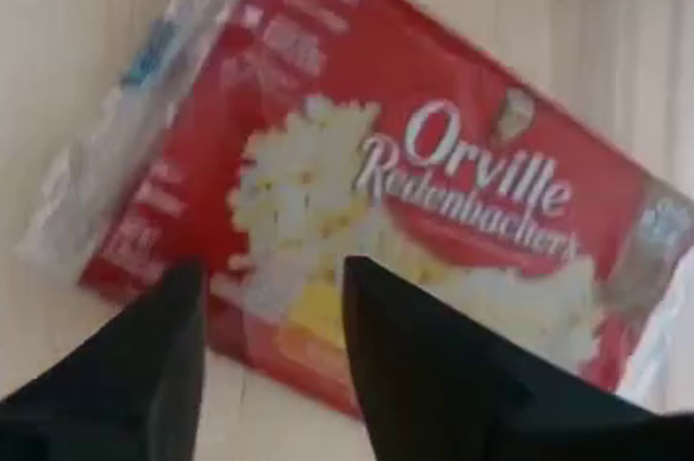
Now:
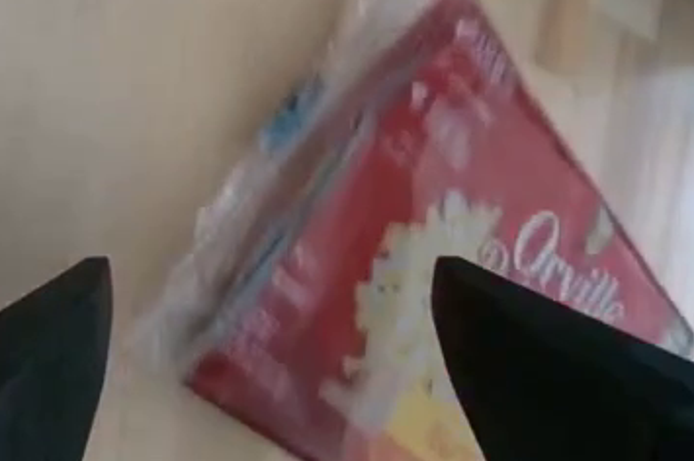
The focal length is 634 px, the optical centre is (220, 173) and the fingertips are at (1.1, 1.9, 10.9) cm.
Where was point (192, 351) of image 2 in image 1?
[78, 259]
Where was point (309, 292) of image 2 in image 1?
[181, 200]
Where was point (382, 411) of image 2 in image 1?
[279, 300]
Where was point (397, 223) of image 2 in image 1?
[258, 134]
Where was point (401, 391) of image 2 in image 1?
[298, 281]
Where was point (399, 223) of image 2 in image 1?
[260, 134]
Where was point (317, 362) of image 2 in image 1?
[202, 260]
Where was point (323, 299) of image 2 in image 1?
[196, 205]
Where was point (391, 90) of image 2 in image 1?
[226, 20]
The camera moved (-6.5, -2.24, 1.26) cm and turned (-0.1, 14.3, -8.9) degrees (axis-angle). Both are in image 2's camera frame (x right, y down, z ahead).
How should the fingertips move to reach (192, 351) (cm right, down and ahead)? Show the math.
Match in image 1: (78, 259)
Lens distortion: small
With the camera's turn undone = (78, 259) rotated by (0.1, -14.3, 8.9) degrees = (-115, 228)
Shift in x = -115 - 192 = -307 px
Pixels from centre = -115 - 220 = -335 px
Depth = (focal length * move right - pixels from centre * move ahead) / shift = (634 * (-6.5) - (-335) * 1.26) / (-307) = (-4121 - (-422.1)) / (-307) = -3698.9 / (-307) = 12.0 cm
Right of the camera = (x - centre x) * depth / focal length = (192 - 220) * 12.0 / 634 = -0.5 cm
Down from the camera = (y - centre y) * depth / focal length = (351 - 173) * 12.0 / 634 = 3.4 cm
From the fingertips = (right, down, depth) - fingertips = (-0.5, 3.4, 12.0) - (1.1, 1.9, 10.9) = (-1.6, 1.5, 1.1) cm
Between the fingers? no
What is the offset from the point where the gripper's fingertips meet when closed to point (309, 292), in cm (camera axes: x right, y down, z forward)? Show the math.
Match in image 1: (181, 200)
Lens distortion: small
With the camera's turn undone = (181, 200) rotated by (0.1, -14.3, 8.9) degrees = (13, 181)
Shift in x = 13 - 309 = -296 px
Pixels from centre = 13 - 220 = -207 px
Depth = (focal length * move right - pixels from centre * move ahead) / shift = (634 * (-6.5) - (-207) * 1.26) / (-296) = (-4121 - (-260.82)) / (-296) = -3860.18 / (-296) = 13.0 cm
Right of the camera = (x - centre x) * depth / focal length = (309 - 220) * 13.0 / 634 = 1.8 cm
Down from the camera = (y - centre y) * depth / focal length = (292 - 173) * 13.0 / 634 = 2.4 cm
From the fingertips = (right, down, depth) - fingertips = (1.8, 2.4, 13.0) - (1.1, 1.9, 10.9) = (0.7, 0.5, 2.1) cm
Between the fingers? no
